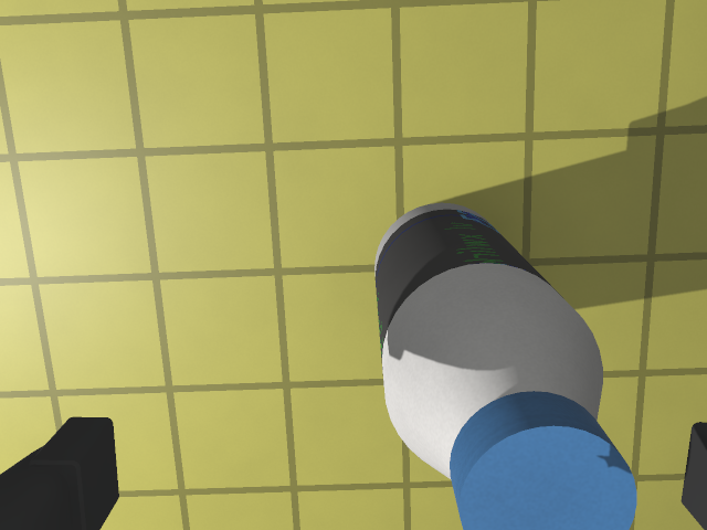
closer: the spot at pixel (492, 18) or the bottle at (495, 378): the bottle at (495, 378)
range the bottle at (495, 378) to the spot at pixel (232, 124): 16.1 centimeters
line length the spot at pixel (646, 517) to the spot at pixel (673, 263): 11.6 centimeters
